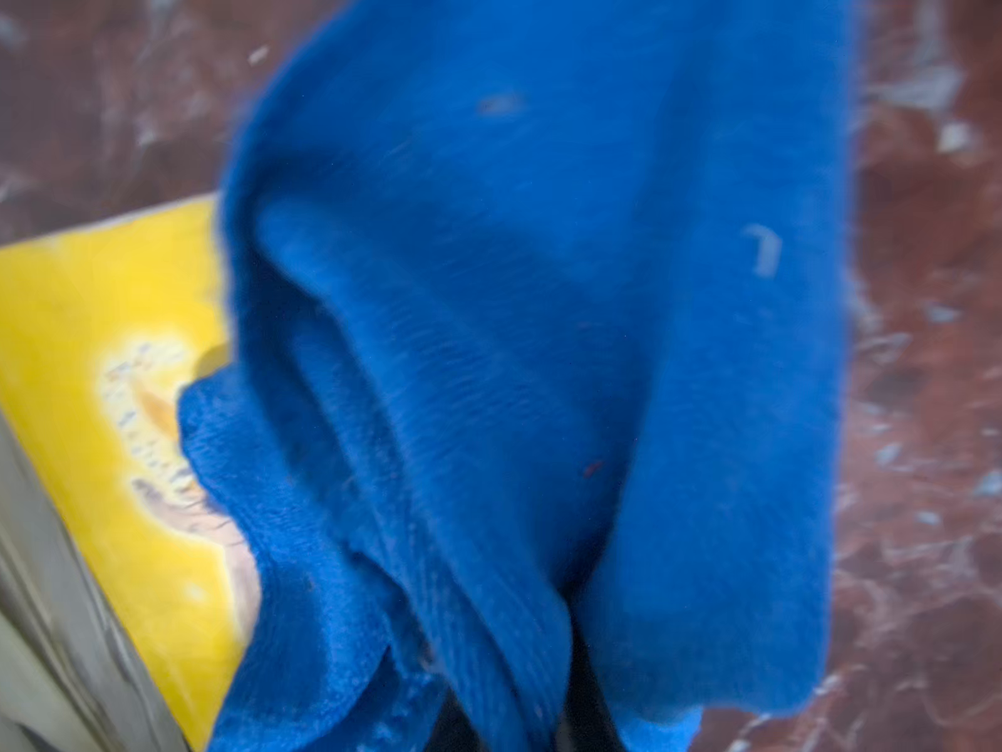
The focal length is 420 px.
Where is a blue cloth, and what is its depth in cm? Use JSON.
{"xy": [521, 223], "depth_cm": 7.8}
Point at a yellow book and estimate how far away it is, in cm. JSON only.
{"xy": [83, 314], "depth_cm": 9.6}
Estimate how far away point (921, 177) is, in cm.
8.1
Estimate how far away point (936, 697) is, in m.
0.12
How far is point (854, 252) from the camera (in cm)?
8.6
